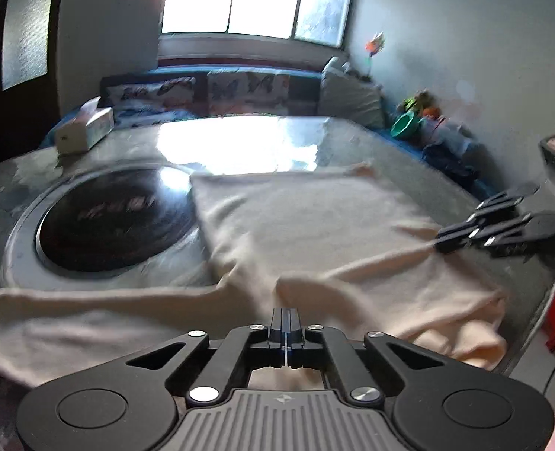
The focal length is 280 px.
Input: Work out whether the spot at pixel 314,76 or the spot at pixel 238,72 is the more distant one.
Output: the spot at pixel 314,76
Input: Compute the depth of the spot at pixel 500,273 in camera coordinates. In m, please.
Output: 0.27 m
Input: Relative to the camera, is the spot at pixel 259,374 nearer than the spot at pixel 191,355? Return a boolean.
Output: false
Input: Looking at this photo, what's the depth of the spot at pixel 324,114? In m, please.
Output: 2.12 m
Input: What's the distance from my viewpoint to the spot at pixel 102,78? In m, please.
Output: 1.43 m
